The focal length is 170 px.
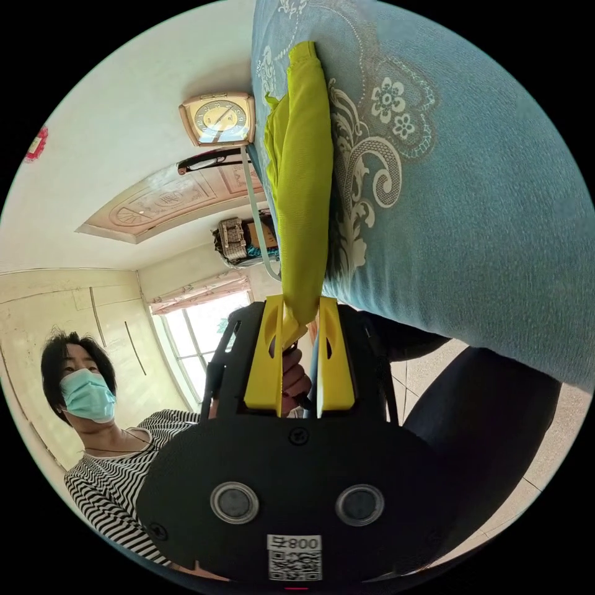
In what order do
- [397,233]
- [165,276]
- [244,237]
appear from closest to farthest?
1. [397,233]
2. [244,237]
3. [165,276]

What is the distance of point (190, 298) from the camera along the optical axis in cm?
250.5

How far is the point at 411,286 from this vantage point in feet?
0.29

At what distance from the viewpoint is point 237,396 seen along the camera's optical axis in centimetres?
5.9

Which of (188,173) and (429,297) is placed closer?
(429,297)

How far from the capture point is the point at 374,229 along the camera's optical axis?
0.379ft

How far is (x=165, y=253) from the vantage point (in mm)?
2168

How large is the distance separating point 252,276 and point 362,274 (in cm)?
263.0

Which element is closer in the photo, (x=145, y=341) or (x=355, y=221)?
(x=355, y=221)

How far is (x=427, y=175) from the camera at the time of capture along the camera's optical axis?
0.06 m

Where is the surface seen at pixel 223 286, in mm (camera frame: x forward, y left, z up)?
(2530, 1177, 218)

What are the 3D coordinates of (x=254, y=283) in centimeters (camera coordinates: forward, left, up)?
(265.5, 70.7, 27.0)

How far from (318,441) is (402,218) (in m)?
0.12

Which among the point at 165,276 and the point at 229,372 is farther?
the point at 165,276

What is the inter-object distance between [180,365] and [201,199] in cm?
313.5

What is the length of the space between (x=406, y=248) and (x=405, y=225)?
1.3 centimetres

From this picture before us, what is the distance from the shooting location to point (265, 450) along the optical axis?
0.04 meters

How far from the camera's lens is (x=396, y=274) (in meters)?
0.10

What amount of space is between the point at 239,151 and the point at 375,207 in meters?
1.12

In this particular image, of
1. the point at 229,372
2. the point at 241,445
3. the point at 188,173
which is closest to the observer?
the point at 241,445

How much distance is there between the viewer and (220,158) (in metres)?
0.80

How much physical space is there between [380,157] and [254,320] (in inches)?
5.21

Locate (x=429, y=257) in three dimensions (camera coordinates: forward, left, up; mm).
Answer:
(73, -66, 22)
